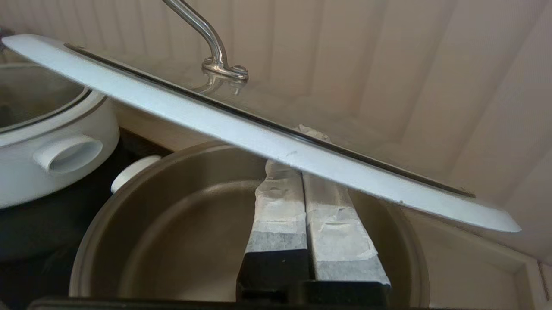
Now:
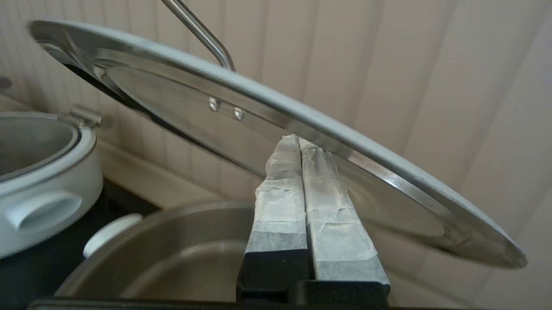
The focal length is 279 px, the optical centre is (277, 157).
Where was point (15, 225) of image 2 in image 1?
[45, 166]
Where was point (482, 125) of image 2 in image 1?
[514, 50]
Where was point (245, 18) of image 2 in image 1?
out of view
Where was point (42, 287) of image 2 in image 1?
[78, 223]
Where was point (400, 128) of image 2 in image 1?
[423, 59]
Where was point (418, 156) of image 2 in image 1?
[441, 89]
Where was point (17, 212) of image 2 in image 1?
[45, 155]
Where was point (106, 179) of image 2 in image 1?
[122, 128]
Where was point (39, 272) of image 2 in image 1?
[72, 210]
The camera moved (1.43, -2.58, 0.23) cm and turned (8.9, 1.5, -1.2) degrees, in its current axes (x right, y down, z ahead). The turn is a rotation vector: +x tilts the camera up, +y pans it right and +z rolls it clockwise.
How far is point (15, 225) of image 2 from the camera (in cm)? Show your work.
Match in image 1: (45, 166)
Lens distortion: small
Without the rotation = (45, 166) rotated by (-8.9, -1.5, 1.2) degrees = (28, 205)
Disparity in y = 205 - 225 = -20 px
Pixels from centre = 205 - 157 = 48 px
Depth = (focal length × move down - pixels from centre × move ahead) / disparity = (279 × (-2.58) - 48 × 0.23) / (-20) = (-719.82 - 11.04) / (-20) = -730.86 / (-20) = 36.5 cm
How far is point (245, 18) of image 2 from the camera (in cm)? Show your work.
Match in image 1: out of view, so can't triangulate
Depth ≈ 40.5 cm
